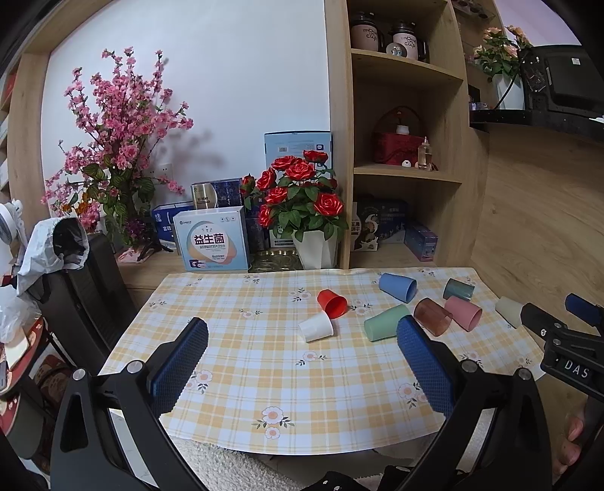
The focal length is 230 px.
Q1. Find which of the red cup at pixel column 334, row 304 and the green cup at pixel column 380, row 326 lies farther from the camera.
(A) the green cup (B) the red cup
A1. B

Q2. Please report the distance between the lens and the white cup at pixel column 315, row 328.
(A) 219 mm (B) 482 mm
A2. B

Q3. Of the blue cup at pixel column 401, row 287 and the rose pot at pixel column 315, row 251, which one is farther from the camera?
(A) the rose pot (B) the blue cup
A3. A

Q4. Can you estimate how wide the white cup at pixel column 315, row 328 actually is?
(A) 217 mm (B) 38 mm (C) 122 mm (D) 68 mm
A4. D

